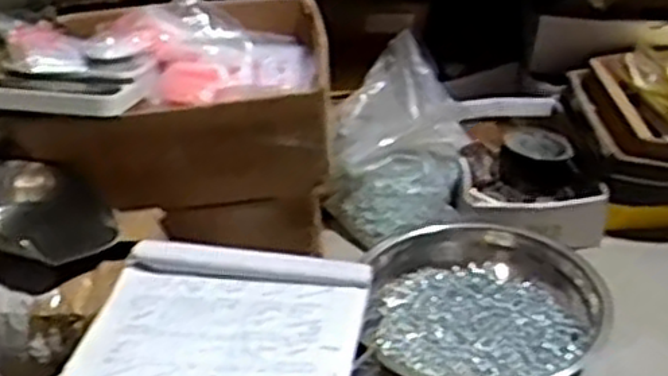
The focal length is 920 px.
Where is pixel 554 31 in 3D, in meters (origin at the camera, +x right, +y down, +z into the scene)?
(0.297, -0.211, 1.259)

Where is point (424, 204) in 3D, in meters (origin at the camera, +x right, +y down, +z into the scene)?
(0.106, 0.019, 1.081)

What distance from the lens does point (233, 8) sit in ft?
3.573

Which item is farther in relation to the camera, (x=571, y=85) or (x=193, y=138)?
(x=571, y=85)

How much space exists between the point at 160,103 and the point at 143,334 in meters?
0.288

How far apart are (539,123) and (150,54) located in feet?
1.733

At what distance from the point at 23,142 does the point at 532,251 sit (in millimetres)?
538

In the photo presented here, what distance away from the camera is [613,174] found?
3.566 ft

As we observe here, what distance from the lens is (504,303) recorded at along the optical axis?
0.974 meters

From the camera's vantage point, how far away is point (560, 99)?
4.005ft

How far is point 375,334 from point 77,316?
30.1 cm

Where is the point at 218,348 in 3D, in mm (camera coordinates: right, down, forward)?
(-90, 126, 716)

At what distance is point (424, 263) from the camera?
101.8cm

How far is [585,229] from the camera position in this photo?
105.4 cm

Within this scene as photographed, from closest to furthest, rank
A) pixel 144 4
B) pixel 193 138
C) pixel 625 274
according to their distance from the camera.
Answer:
pixel 193 138
pixel 625 274
pixel 144 4

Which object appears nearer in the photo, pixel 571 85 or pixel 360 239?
pixel 360 239

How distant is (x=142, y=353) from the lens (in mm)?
717

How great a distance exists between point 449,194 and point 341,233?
0.465 feet

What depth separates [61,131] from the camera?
88.6 centimetres

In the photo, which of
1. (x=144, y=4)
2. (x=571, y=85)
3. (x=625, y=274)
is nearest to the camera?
(x=625, y=274)

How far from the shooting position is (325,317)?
74.3 cm

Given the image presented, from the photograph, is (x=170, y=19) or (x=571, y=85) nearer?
(x=170, y=19)

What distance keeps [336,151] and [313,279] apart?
0.318 m
